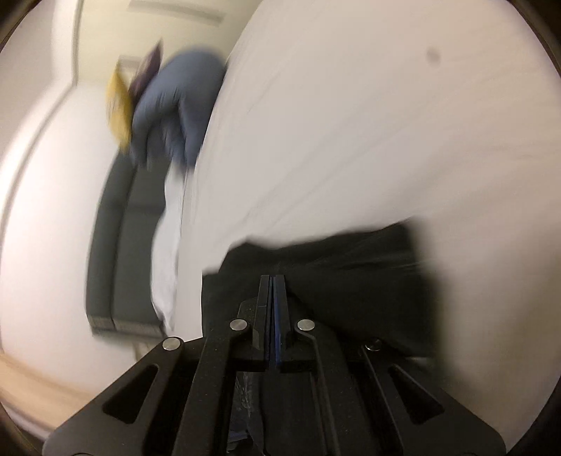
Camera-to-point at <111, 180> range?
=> 1.301 meters
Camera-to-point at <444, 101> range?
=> 0.066 meters
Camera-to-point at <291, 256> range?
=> 0.150 meters
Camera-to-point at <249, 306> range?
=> 0.098 meters
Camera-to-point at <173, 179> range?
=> 1.219 meters
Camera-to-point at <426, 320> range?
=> 0.068 meters
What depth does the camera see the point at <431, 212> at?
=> 0.074 meters
